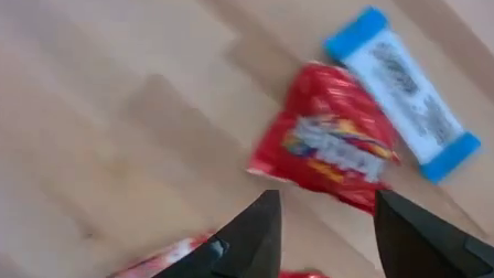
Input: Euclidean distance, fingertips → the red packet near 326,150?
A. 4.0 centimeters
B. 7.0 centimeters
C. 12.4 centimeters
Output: B
